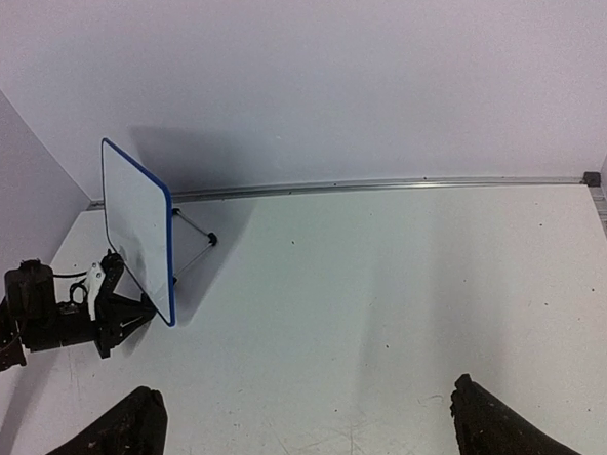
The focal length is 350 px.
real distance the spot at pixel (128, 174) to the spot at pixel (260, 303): 26 cm
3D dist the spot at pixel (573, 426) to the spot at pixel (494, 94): 41 cm
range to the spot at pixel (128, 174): 46 cm
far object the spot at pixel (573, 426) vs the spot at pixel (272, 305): The spot at pixel (272, 305)
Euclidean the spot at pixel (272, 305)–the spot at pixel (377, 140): 29 cm
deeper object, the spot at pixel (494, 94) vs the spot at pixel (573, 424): The spot at pixel (494, 94)
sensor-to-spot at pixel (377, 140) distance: 52 cm
